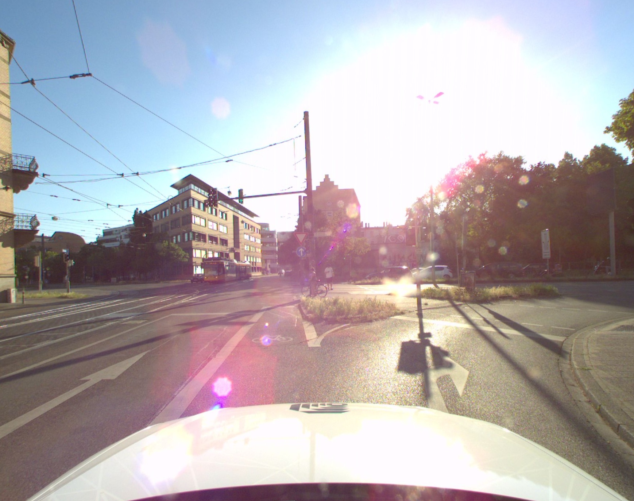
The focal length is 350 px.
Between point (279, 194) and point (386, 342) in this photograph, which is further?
point (279, 194)

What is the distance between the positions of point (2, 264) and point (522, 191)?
56.8 metres

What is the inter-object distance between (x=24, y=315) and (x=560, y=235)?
147ft

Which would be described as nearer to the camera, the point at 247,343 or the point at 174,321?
the point at 247,343

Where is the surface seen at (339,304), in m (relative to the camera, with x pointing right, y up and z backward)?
(0.69, -1.67, -11.02)

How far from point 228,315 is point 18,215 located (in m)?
18.3

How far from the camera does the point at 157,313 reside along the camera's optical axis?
1236 centimetres

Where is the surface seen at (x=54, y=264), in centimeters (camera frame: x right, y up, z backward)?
(-5661, -302, -7569)

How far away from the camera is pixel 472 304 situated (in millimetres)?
13503

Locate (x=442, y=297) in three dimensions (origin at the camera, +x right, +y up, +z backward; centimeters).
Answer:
(567, -211, -1594)

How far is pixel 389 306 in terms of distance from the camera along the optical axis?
1216 centimetres

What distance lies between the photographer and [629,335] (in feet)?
22.0

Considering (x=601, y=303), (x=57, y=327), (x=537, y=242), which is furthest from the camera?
(x=537, y=242)

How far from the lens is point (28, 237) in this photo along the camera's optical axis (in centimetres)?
2131

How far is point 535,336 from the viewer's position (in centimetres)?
734

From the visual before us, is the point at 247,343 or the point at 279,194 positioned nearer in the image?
the point at 247,343

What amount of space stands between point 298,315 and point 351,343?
478 cm

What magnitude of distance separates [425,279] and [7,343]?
2598cm

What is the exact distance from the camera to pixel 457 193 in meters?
66.8

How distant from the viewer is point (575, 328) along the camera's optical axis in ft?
26.9

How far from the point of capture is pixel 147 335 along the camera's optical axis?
7.91 m

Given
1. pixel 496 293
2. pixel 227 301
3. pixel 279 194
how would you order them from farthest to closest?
pixel 279 194
pixel 227 301
pixel 496 293

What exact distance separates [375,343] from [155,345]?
14.0ft
